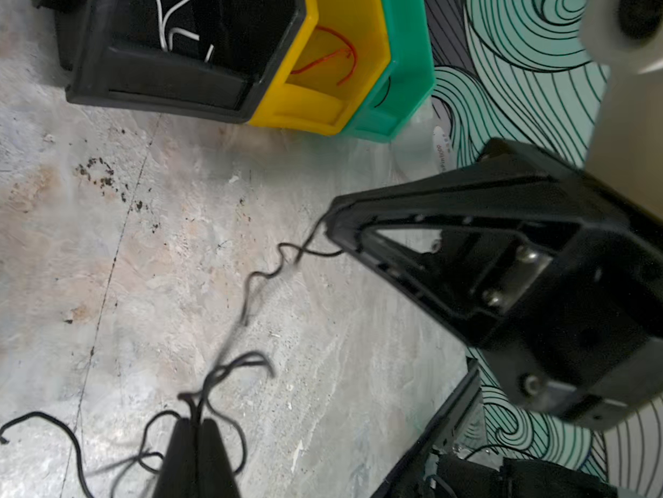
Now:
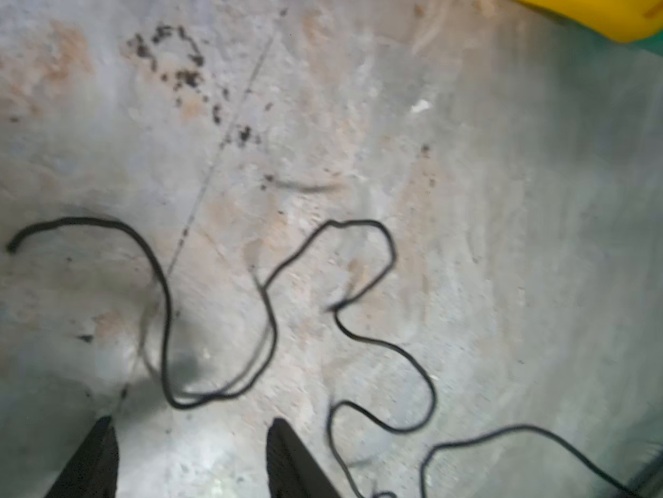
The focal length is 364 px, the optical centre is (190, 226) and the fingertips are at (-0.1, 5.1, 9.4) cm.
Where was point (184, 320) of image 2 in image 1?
[120, 308]
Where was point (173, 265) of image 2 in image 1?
[110, 278]
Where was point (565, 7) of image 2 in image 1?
[290, 126]
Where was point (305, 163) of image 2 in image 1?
[174, 216]
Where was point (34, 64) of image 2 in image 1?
[33, 185]
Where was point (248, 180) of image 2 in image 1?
[144, 228]
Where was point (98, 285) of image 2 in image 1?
[73, 292]
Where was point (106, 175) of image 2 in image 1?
[71, 234]
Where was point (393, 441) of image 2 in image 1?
[259, 378]
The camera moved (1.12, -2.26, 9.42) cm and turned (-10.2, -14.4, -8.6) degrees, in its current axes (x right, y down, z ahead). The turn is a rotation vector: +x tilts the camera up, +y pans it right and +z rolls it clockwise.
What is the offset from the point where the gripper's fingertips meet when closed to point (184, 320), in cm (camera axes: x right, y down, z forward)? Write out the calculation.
In image 1: (120, 308)
Lens distortion: small
Without the rotation = (120, 308) rotated by (10.2, 14.4, 8.6) degrees = (207, 237)
Parallax in y = 237 - 320 = -83 px
Pixels from centre = 237 - 226 = 11 px
Depth = (focal length * move down - pixels from centre * move ahead) / parallax = (364 * (-2.26) - 11 * 9.42) / (-83) = (-822.64 - 103.62) / (-83) = -926.26 / (-83) = 11.2 cm
Right of the camera ~ -0.2 cm
Down from the camera ~ 2.7 cm
From the fingertips = (right, down, depth) - fingertips = (-0.2, 2.7, 11.2) - (-0.1, 5.1, 9.4) = (-0.1, -2.4, 1.8) cm
Between the fingers? no
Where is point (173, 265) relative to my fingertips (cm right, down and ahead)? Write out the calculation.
In image 1: (110, 278)
Lens distortion: small
Without the rotation = (110, 278) rotated by (10.2, 14.4, 8.6) degrees = (201, 207)
Parallax in y = 207 - 265 = -58 px
Pixels from centre = 207 - 226 = -19 px
Depth = (focal length * move down - pixels from centre * move ahead) / parallax = (364 * (-2.26) - (-19) * 9.42) / (-58) = (-822.64 - (-178.98)) / (-58) = -643.66 / (-58) = 11.1 cm
Right of the camera = (x - centre x) * depth / focal length = (173 - 190) * 11.1 / 364 = -0.5 cm
Down from the camera = (y - centre y) * depth / focal length = (265 - 226) * 11.1 / 364 = 1.2 cm
From the fingertips = (right, down, depth) - fingertips = (-0.5, 1.2, 11.1) - (-0.1, 5.1, 9.4) = (-0.4, -3.9, 1.7) cm
Between the fingers? no
